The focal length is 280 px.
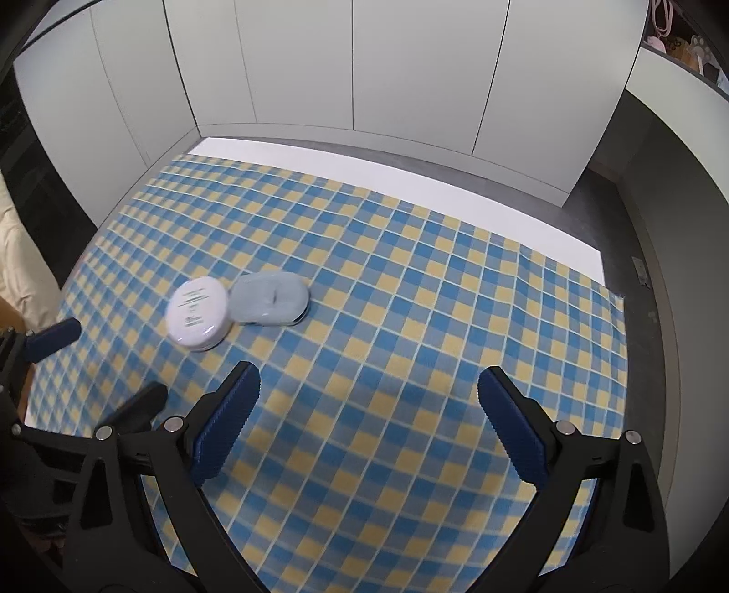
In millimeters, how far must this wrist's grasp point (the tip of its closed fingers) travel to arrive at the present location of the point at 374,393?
46

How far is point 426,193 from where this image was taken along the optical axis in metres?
0.255

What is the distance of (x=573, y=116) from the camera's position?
0.602m

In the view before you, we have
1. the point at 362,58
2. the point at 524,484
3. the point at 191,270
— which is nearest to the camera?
the point at 524,484

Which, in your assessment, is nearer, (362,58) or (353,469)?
(353,469)

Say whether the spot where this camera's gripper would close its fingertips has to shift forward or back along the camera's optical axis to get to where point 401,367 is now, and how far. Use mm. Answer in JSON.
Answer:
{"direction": "forward", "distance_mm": 44}

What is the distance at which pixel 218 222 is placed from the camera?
235 millimetres

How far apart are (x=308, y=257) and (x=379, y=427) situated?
13.5cm

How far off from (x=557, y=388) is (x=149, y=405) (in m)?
0.255

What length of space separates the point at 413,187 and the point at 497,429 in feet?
0.749

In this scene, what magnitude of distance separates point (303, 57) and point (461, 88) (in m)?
0.569

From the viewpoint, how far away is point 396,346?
18.0 centimetres

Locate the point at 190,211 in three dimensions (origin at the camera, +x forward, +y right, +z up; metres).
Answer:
(0.244, -0.183, 0.079)

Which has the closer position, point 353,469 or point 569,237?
point 353,469

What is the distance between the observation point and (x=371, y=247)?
220mm

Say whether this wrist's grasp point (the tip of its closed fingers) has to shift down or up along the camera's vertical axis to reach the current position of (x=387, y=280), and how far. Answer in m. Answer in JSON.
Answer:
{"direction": "up", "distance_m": 0.042}

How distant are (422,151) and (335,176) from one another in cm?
86.0

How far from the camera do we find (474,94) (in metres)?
0.707

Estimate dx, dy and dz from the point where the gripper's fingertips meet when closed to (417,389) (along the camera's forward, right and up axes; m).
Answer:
(0.037, 0.031, -0.027)

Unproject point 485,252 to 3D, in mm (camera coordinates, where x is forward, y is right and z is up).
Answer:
(220, 101, 30)

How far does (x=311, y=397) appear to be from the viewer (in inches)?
6.41

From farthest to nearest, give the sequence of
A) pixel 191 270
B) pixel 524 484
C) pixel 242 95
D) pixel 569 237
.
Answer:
pixel 242 95 > pixel 569 237 > pixel 191 270 > pixel 524 484

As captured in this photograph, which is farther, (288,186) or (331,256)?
(288,186)

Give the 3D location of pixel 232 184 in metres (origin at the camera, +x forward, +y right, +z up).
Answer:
(0.262, -0.143, 0.110)

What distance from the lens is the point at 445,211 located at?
0.796ft

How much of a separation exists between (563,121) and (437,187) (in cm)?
83.4

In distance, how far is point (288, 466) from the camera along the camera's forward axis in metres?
0.140
